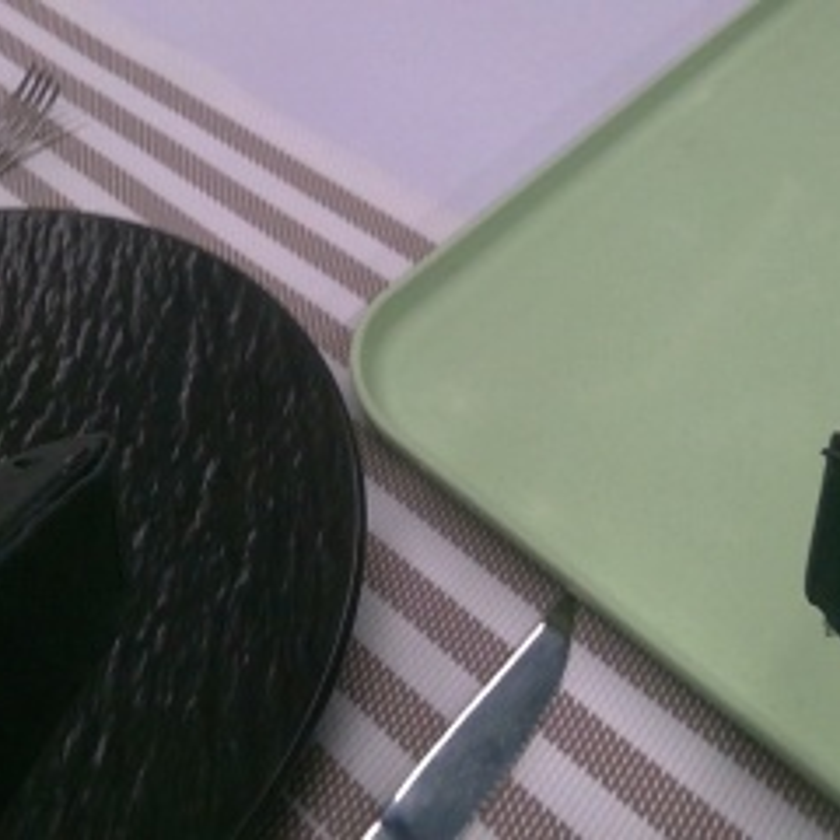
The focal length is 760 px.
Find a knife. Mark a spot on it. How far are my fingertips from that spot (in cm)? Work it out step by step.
Where the fingertips would meet: at (447, 470), depth ≈ 11.4 cm
Knife: at (456, 778), depth ≈ 16.2 cm
Ahead = object depth - fingertip depth = 16.2 - 11.4 = 4.8 cm
Right of the fingertips ≈ 0.6 cm
Down from the fingertips ≈ 6.9 cm
Total distance = sqrt(ahead^2 + right^2 + down^2) = sqrt(4.8^2 + 0.6^2 + 6.9^2) = 8.4 cm
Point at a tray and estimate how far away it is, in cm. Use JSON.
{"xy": [810, 253], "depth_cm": 24.6}
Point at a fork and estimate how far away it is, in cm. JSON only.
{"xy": [19, 127], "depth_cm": 28.4}
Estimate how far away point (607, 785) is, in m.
0.162
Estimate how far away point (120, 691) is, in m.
0.162
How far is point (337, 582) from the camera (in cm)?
16.4
